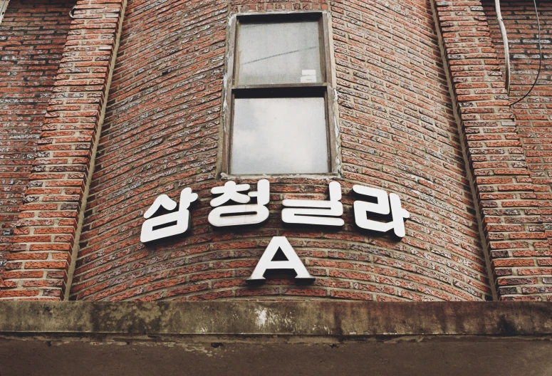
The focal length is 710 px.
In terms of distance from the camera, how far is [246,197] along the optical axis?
5.78 metres

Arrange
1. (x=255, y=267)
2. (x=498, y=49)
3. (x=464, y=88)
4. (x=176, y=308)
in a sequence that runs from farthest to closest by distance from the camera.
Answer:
(x=498, y=49) → (x=464, y=88) → (x=255, y=267) → (x=176, y=308)

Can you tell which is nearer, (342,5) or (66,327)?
(66,327)

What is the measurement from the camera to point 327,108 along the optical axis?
656 cm

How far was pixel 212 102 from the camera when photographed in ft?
21.7

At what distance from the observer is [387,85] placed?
6941 mm

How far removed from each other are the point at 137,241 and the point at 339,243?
168 cm

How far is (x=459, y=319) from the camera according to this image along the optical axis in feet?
14.7

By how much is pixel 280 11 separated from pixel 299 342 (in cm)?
403

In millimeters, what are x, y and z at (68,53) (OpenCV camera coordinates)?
(-2202, -1434, 7504)

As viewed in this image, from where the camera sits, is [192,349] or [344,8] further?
[344,8]

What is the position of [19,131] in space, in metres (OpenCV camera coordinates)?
(-2.81, -0.62, 7.73)

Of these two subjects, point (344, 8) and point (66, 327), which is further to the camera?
point (344, 8)

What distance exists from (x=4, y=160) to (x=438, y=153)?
4.48 meters

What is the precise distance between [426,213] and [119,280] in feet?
8.66

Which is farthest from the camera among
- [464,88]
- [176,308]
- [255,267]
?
[464,88]

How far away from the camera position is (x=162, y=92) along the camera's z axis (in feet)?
22.8

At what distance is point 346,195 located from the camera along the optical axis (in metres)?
5.89

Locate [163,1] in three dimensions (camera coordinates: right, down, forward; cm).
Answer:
(-127, -211, 797)

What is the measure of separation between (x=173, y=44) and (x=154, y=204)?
2.16 m

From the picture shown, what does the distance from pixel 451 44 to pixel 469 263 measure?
272 centimetres

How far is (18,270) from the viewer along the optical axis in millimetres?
5840

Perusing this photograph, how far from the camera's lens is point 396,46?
7414mm
